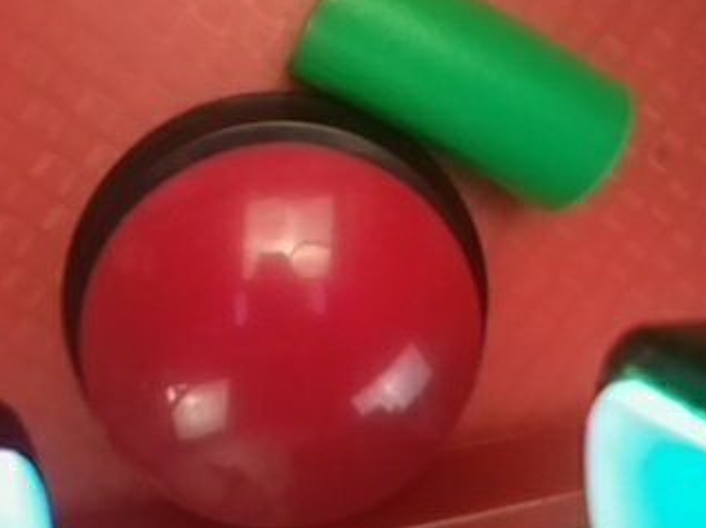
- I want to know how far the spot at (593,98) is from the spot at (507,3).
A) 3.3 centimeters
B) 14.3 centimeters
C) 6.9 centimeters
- A
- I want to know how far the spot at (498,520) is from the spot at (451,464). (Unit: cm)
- 1.5 centimeters
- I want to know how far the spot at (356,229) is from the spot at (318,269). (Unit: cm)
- 0.9 centimeters
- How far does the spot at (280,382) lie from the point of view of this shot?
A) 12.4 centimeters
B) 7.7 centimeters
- A
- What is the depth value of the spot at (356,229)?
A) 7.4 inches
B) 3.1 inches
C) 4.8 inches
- C
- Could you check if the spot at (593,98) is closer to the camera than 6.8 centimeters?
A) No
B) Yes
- A
